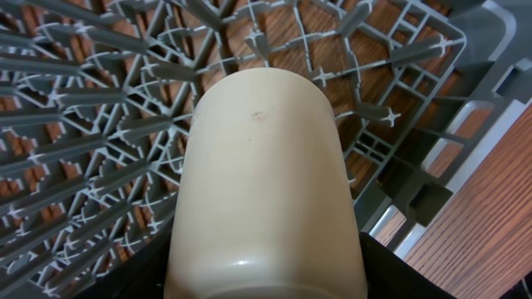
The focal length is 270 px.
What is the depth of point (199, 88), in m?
0.264
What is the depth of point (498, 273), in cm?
28.6
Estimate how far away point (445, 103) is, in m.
0.233
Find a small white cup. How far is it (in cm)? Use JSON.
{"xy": [262, 174], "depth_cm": 8.3}
